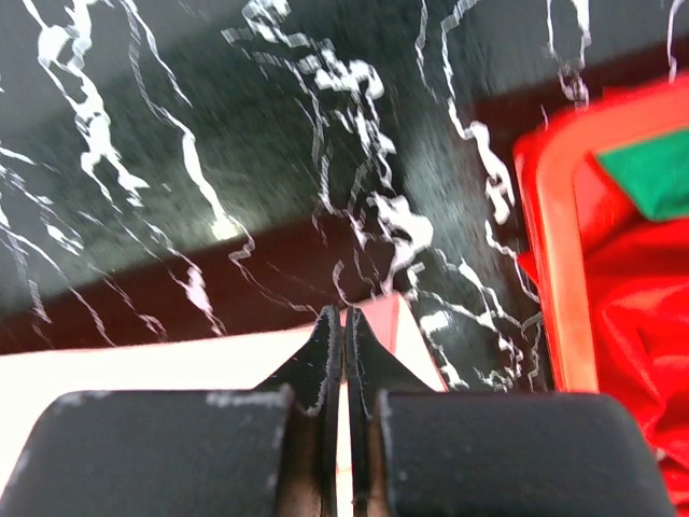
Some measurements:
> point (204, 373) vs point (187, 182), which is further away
Point (204, 373).
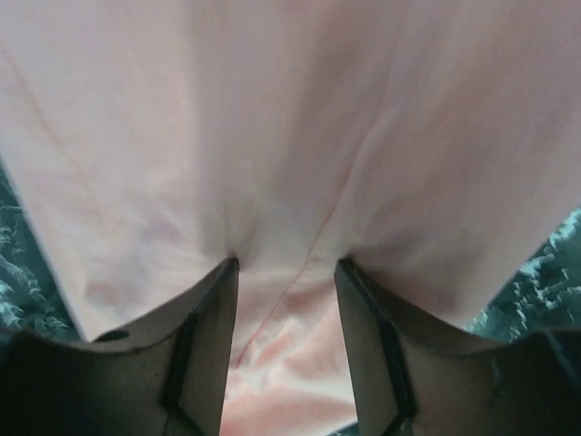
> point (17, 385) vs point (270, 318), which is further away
Point (270, 318).
